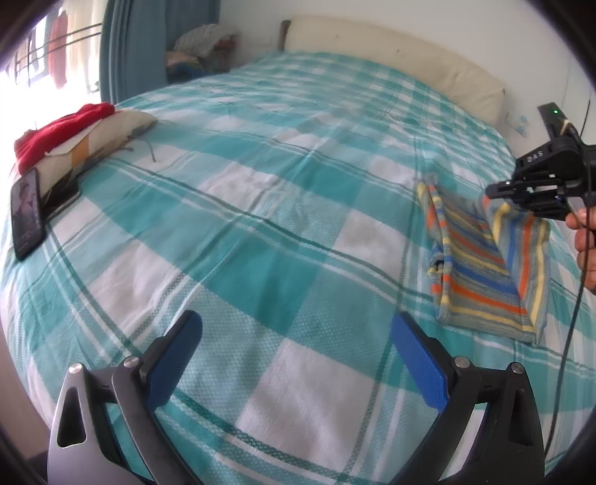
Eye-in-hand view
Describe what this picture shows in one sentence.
A bed with a teal and white checked cover has a folded striped cloth, a dark phone and a red item on it, while two grippers reach in from the edges.
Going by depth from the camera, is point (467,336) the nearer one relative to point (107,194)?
yes
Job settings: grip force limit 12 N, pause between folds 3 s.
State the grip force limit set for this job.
12 N
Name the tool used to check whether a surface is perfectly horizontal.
A spirit level
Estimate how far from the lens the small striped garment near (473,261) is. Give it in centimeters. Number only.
22.2
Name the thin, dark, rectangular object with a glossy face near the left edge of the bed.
It is a phone.
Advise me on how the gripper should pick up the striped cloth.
Pinch a folded edge of the fabric gently and lift it slowly so the folds stay in place.
